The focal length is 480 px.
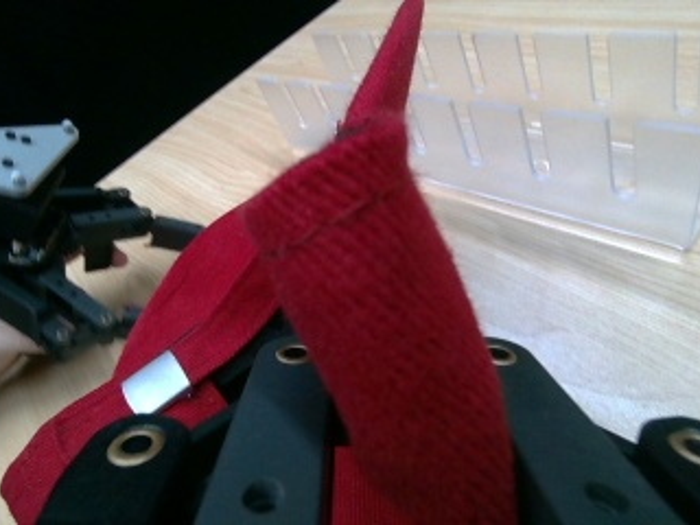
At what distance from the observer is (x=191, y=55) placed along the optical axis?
859 millimetres

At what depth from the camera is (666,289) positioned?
213 mm

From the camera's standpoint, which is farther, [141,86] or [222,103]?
[141,86]

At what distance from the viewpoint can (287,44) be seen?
1.890 ft

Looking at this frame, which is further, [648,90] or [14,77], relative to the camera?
[14,77]

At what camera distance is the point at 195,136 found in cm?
49.4

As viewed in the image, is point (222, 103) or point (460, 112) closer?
point (460, 112)

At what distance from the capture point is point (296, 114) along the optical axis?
1.197 feet

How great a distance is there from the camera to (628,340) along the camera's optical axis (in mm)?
204

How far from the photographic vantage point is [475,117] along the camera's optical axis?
24.5cm

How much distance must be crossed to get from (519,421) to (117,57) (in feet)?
3.013

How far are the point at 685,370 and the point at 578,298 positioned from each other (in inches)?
1.95

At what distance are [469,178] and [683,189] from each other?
4.32 inches

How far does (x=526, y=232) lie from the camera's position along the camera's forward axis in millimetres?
260

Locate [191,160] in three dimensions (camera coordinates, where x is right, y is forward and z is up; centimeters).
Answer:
(-15.6, 46.1, 10.0)

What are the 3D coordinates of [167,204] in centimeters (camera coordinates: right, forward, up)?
(-16.5, 42.2, 5.2)

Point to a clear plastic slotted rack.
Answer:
(545, 141)

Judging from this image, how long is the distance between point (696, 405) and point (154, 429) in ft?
0.646
